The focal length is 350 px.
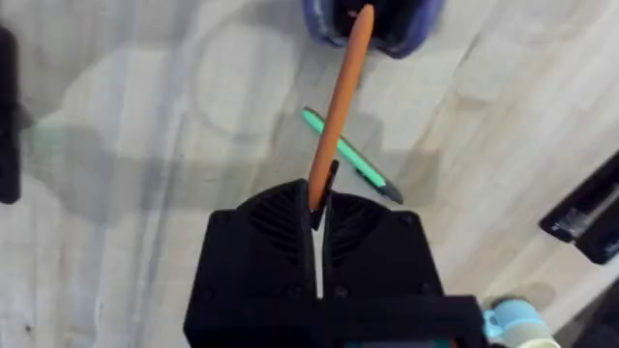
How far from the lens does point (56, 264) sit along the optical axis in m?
0.454

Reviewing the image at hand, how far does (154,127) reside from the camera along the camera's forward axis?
0.357 meters

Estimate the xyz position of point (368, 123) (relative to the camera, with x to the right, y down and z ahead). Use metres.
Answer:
(0.053, -0.045, 0.347)

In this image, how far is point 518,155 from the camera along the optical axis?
35.8 cm

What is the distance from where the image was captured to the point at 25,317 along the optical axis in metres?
0.506

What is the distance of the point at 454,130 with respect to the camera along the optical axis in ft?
1.141

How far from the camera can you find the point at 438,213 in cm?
39.5

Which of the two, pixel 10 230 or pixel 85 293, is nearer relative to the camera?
pixel 10 230

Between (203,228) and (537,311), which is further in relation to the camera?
(537,311)

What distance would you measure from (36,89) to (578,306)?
2.210 ft

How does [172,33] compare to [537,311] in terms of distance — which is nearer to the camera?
[172,33]

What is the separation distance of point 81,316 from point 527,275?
601 mm

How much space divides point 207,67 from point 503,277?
16.51 inches

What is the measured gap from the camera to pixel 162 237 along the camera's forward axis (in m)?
0.426

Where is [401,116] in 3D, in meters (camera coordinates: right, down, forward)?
(0.085, -0.051, 0.343)

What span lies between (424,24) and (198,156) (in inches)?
10.06

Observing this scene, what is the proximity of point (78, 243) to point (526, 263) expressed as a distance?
546 millimetres

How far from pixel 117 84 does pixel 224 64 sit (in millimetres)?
107

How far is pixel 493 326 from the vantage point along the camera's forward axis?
42.9 centimetres

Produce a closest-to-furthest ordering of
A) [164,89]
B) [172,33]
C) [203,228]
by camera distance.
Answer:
[172,33] → [164,89] → [203,228]

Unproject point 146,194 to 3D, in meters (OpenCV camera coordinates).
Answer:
(-0.188, 0.029, 0.397)

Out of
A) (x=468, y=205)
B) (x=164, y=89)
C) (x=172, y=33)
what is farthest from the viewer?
(x=468, y=205)

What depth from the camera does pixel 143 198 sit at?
39.9 centimetres
